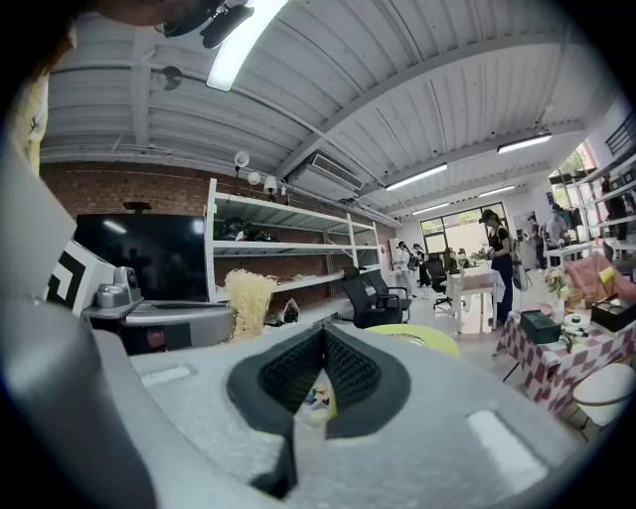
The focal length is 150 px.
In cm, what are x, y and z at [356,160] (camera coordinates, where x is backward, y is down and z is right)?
(-220.5, -143.1, 55.9)

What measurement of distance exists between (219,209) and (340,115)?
170.6 cm

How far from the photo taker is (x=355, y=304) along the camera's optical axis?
1.791 metres

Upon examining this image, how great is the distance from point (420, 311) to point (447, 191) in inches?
138.95

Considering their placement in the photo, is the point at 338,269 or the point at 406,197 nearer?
the point at 338,269

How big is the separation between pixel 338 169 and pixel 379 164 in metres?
0.938

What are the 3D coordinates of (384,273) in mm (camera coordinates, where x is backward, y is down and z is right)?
(-3191, 554, 1389)

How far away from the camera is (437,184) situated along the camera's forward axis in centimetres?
331.9

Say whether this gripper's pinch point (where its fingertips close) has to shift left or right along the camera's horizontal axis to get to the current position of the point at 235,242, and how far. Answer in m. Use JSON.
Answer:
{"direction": "left", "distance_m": 0.749}

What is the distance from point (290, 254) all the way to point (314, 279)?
716 mm

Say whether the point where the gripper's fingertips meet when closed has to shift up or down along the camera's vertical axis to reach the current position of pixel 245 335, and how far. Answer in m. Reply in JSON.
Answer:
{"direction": "down", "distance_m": 0.024}

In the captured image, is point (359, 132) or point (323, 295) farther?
point (323, 295)

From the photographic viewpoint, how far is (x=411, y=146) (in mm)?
2081

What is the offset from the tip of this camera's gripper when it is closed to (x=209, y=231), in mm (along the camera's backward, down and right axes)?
(-946, -198, -904)

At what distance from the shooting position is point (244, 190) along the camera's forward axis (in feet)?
6.636

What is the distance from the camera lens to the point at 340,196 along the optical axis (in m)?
3.057

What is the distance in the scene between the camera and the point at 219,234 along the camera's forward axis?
1288 mm

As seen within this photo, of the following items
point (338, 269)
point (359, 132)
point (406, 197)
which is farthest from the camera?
point (406, 197)

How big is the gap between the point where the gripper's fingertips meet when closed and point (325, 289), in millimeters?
2750

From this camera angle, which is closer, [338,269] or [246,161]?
[246,161]

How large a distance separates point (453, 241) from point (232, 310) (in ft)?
22.570

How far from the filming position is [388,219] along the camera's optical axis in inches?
192.77

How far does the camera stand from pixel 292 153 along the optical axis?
2.035 meters

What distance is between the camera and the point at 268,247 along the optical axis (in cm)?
141.4

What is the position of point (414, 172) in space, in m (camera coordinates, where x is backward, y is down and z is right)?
(-2.569, -1.544, 1.879)

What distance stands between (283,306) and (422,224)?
6.146 meters

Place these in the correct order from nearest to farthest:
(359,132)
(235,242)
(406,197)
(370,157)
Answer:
(235,242) < (359,132) < (370,157) < (406,197)
